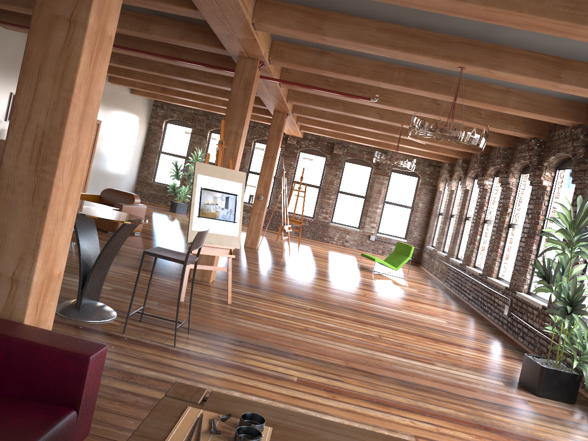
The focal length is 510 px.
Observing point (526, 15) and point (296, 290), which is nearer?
point (526, 15)

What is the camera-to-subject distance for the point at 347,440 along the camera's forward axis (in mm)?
2071

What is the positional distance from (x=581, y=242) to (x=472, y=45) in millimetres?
2238

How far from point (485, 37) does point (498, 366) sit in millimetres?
3689

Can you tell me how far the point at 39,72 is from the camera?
8.12 feet

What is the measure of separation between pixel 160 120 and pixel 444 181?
9068 millimetres

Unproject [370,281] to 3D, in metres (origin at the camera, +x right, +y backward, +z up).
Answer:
(1.53, -10.26, -1.71)

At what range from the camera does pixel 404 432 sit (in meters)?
3.58

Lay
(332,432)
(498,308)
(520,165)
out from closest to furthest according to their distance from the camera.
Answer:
(332,432)
(498,308)
(520,165)

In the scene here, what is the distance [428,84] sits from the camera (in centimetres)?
668

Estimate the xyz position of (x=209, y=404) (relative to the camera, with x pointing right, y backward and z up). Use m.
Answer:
(-0.35, -2.12, -0.86)

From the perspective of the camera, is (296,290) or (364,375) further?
(296,290)

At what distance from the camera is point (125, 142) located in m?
14.9

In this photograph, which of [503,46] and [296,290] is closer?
[503,46]

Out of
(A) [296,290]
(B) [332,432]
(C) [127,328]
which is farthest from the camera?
(A) [296,290]

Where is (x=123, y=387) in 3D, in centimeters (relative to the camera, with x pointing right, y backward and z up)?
(-111, -330, -124)

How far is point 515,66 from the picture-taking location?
5173 millimetres

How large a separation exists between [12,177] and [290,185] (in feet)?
45.0

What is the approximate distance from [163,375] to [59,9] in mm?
2483

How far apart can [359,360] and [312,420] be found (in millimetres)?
2915

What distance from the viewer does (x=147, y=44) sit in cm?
843

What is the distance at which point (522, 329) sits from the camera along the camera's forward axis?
7.45m

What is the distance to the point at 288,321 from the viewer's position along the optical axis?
229 inches
